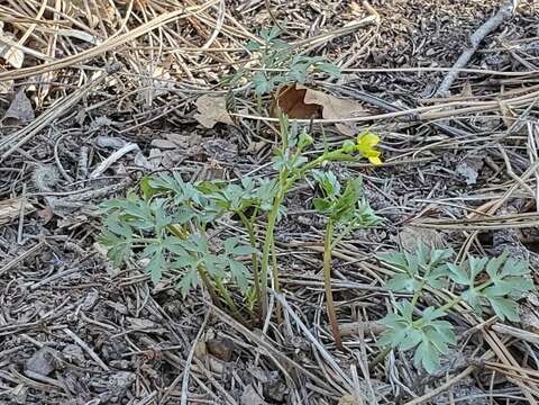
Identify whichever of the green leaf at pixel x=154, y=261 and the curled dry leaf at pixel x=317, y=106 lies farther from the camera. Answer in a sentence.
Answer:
Checking the green leaf at pixel x=154, y=261 against the curled dry leaf at pixel x=317, y=106, the farther from the camera turns out to be the curled dry leaf.
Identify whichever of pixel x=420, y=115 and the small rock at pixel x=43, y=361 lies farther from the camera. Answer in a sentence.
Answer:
Checking pixel x=420, y=115 against the small rock at pixel x=43, y=361, the farther from the camera turns out to be pixel x=420, y=115.
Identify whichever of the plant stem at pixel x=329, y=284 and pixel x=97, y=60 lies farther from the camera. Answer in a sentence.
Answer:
Checking the plant stem at pixel x=329, y=284 against pixel x=97, y=60, the farther from the camera turns out to be pixel x=97, y=60.
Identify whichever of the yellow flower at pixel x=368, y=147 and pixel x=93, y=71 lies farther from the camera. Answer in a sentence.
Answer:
Checking the yellow flower at pixel x=368, y=147 against pixel x=93, y=71, the farther from the camera turns out to be pixel x=93, y=71.
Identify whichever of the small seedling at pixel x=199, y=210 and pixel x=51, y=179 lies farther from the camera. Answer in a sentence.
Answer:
Checking the small seedling at pixel x=199, y=210 against pixel x=51, y=179, the farther from the camera turns out to be pixel x=51, y=179.
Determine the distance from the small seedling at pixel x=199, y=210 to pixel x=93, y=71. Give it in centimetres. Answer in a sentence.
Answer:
The distance from the small seedling at pixel x=199, y=210 to pixel x=93, y=71 is 23.3 cm.
